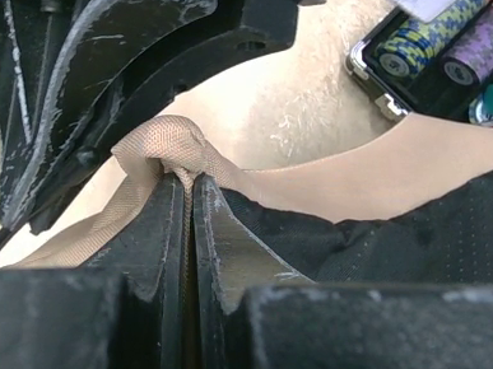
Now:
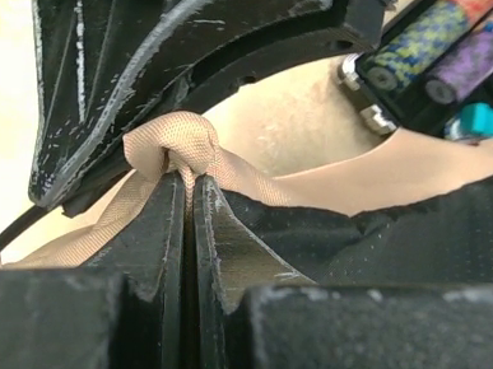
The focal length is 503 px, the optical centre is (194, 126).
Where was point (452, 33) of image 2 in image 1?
[466, 11]
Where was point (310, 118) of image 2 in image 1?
[323, 113]
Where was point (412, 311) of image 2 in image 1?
on the gripper
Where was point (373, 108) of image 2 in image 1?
[386, 97]
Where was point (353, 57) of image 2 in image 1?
[361, 46]
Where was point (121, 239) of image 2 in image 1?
on the gripper
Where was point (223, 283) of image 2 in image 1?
on the gripper
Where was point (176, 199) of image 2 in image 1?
on the gripper
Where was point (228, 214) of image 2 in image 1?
on the gripper
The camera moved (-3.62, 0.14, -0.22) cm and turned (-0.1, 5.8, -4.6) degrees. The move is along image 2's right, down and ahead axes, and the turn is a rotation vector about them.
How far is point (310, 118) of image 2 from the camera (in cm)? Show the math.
In image 1: (323, 113)
Lens distortion: small
With the camera's turn undone = (323, 113) rotated by (0.1, -5.8, 4.6) degrees = (271, 121)
Disparity in x = 271 − 310 = -39 px
Pixels from centre = 271 − 194 = 77 px
Depth = (focal length × move right − pixels from centre × move ahead) / disparity = (503 × (-3.62) − 77 × (-0.22)) / (-39) = (-1820.86 − (-16.94)) / (-39) = -1803.92 / (-39) = 46.3 cm
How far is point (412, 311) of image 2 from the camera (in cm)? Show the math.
In image 1: it moves with the camera, so can't triangulate
Estimated depth ≈ 3.2 cm
